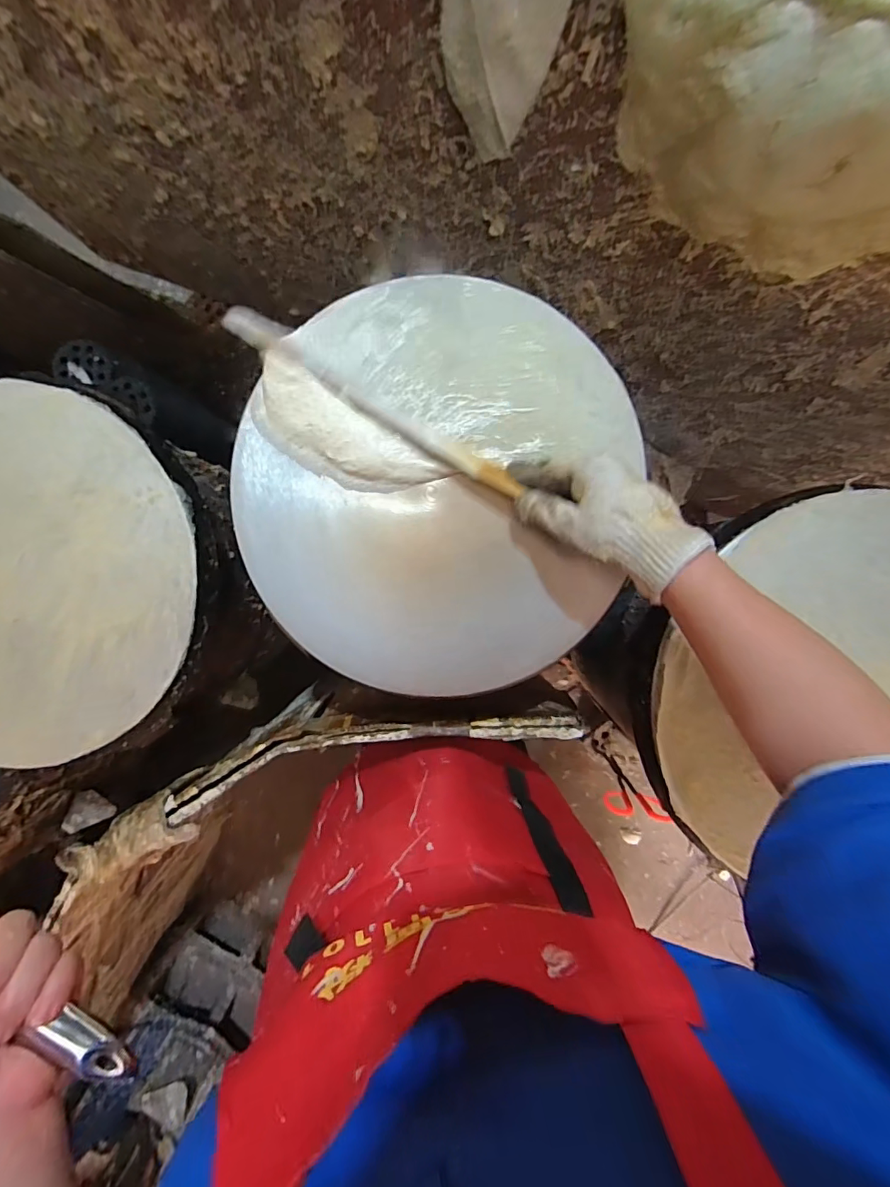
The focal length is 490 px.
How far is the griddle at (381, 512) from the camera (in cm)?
45.9
